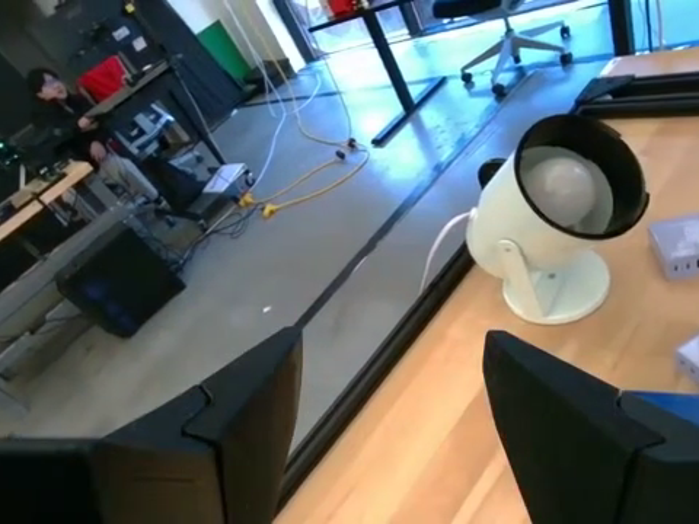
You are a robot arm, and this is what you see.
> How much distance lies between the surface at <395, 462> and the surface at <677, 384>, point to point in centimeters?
24 cm
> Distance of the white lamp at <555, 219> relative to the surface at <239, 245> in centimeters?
263 cm
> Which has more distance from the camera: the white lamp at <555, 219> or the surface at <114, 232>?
The surface at <114, 232>
